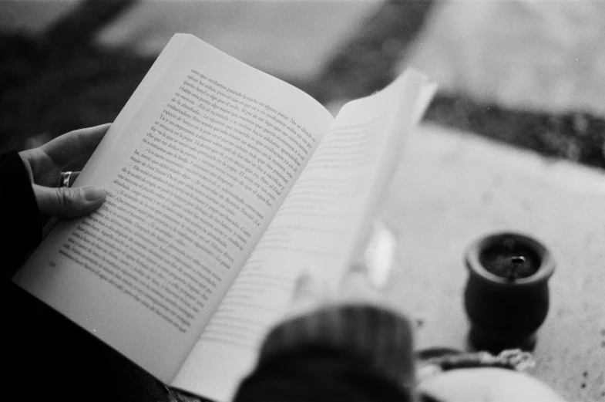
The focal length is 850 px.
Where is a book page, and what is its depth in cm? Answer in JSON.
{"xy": [176, 202], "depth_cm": 58.7}
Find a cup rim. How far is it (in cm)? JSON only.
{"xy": [519, 238], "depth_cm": 67.7}
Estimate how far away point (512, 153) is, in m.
0.878
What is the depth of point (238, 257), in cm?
57.7
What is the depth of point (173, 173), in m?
0.598
